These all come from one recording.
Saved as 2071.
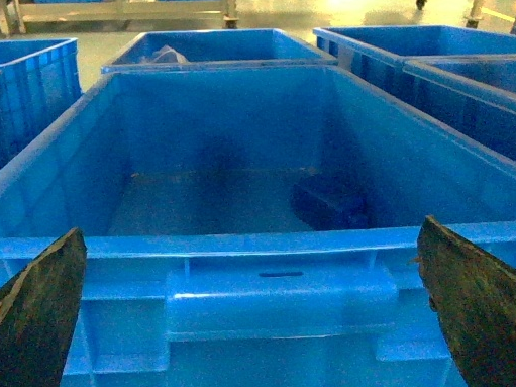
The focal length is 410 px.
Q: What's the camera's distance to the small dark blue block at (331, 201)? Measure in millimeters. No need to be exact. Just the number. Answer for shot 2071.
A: 430
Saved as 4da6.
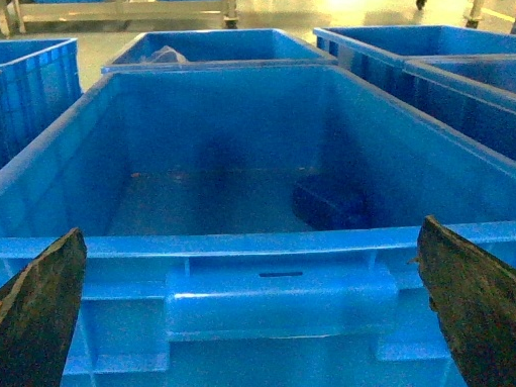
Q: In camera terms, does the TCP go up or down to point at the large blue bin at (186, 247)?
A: down
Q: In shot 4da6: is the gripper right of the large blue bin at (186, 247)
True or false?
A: true
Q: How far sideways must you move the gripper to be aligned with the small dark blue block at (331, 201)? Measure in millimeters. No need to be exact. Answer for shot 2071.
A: right 117
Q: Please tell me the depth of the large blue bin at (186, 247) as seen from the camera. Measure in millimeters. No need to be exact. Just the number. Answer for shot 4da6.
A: 172
